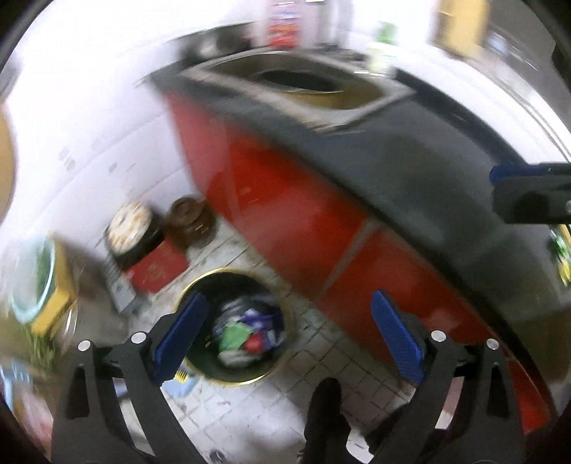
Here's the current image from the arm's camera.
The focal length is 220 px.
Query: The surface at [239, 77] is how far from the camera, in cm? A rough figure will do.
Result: 47 centimeters.
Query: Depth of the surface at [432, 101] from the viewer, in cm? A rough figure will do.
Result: 42 centimeters.
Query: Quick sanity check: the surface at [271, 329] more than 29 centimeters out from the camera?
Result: Yes.
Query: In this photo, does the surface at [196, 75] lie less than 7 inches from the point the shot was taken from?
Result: No.
